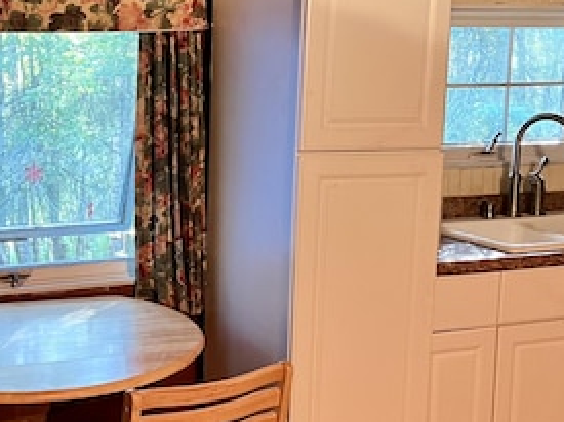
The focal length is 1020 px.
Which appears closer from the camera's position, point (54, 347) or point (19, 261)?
point (54, 347)

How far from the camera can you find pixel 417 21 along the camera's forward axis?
267cm

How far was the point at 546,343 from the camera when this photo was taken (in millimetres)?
3124

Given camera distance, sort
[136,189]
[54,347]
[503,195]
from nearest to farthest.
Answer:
1. [54,347]
2. [136,189]
3. [503,195]

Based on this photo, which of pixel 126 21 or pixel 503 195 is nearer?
pixel 126 21

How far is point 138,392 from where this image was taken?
6.93 feet

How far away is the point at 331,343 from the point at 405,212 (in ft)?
1.29

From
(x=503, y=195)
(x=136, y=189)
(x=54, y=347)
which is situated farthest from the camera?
(x=503, y=195)

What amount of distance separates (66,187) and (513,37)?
1.65m

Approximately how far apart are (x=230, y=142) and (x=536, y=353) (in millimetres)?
1094

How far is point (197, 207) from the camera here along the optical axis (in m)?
3.07

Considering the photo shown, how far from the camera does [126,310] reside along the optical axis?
289 cm

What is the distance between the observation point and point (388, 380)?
2.81 m

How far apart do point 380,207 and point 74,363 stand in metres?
0.89

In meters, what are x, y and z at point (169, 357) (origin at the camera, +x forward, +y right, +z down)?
(2.48, -0.28, 0.36)

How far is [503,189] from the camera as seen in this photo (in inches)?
145

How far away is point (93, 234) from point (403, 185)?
3.23 ft

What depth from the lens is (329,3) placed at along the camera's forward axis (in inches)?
100

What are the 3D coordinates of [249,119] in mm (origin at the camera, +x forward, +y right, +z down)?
(2831, -92, -250)

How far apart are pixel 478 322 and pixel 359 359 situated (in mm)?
429

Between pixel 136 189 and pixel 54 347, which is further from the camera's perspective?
pixel 136 189

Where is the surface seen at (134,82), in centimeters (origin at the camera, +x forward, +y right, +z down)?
(305, -44, -38)

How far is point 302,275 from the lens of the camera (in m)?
2.63
